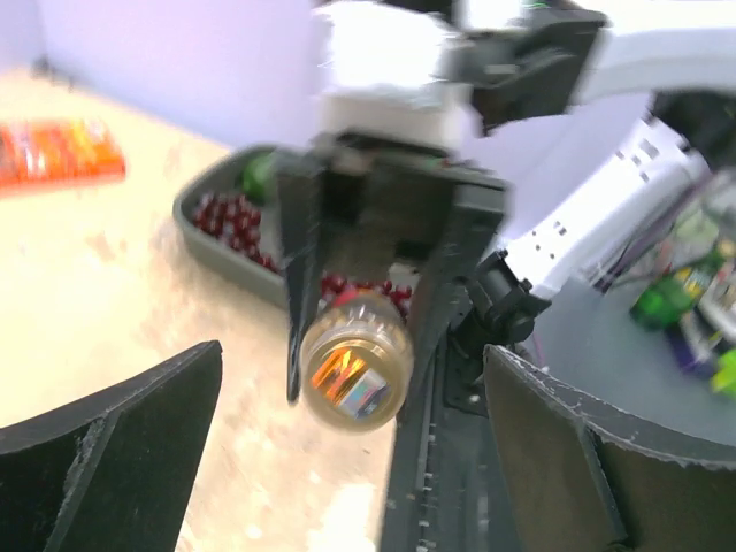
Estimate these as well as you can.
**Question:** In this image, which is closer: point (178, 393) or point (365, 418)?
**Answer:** point (178, 393)

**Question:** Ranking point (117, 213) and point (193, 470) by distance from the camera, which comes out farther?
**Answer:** point (117, 213)

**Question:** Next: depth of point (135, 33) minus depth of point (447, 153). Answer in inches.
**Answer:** 19.7 in

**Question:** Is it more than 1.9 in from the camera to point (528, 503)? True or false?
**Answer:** true

